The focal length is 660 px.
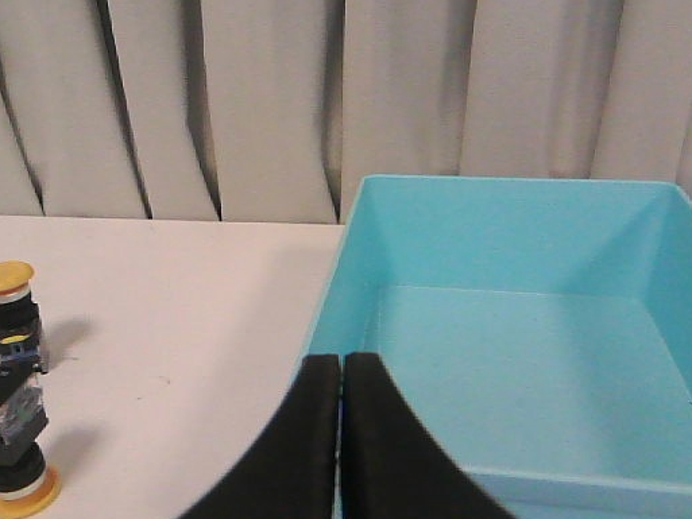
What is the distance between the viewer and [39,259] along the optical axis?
632mm

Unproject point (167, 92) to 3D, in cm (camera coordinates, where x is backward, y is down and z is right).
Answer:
(-61.8, -15.7, -16.7)

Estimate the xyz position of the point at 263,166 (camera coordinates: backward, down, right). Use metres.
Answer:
(-0.656, -0.093, -0.082)

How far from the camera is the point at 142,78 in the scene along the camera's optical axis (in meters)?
0.614

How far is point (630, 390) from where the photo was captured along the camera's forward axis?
43.6 cm

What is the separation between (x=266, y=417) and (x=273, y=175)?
29.7 centimetres

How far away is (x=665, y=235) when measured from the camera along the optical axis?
1.606 ft

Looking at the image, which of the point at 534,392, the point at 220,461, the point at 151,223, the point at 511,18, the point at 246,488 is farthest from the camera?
the point at 151,223

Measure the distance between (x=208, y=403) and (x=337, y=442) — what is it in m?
0.367

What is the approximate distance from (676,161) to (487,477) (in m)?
0.442

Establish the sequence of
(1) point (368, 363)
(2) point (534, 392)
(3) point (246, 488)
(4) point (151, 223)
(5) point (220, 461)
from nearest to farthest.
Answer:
(3) point (246, 488), (1) point (368, 363), (5) point (220, 461), (2) point (534, 392), (4) point (151, 223)

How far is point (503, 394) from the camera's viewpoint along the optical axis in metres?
0.437

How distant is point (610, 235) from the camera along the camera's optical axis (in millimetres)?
509

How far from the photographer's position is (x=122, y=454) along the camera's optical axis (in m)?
0.404

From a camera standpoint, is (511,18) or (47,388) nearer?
(47,388)

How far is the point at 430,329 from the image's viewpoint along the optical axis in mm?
504

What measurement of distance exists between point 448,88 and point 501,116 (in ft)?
0.182

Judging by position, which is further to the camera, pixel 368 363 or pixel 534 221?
pixel 534 221

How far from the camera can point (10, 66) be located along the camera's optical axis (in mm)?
644

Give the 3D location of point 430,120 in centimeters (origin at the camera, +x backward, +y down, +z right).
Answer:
(-61.9, -13.1, 8.0)

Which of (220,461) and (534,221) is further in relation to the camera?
(534,221)

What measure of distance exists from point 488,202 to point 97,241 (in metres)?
0.389

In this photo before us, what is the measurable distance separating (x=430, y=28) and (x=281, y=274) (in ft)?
0.828
